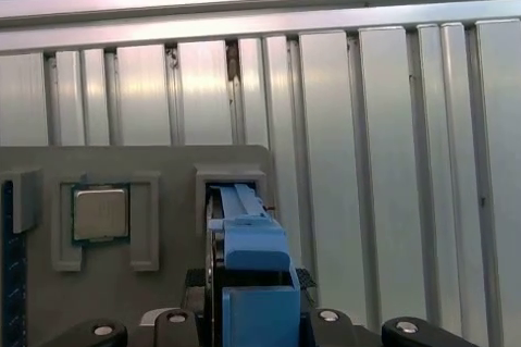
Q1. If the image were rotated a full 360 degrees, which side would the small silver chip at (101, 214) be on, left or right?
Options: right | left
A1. left

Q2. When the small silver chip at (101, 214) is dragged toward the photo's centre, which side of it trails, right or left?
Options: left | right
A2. left

